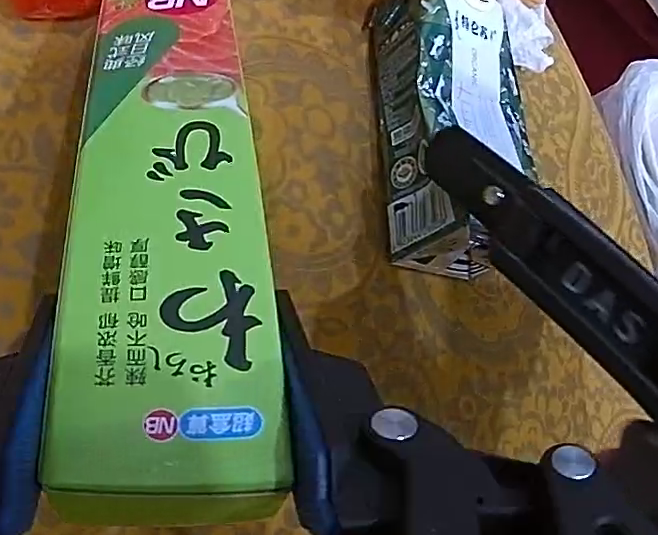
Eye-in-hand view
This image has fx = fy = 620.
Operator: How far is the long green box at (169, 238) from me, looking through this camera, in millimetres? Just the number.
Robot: 111
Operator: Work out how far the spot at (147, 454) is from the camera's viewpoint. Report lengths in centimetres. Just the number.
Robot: 9.0
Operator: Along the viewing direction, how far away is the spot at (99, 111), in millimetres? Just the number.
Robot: 126
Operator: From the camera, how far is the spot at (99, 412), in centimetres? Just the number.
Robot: 9.1
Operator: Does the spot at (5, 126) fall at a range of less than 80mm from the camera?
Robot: Nope.
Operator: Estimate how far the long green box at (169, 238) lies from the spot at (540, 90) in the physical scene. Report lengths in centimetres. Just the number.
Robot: 28.2
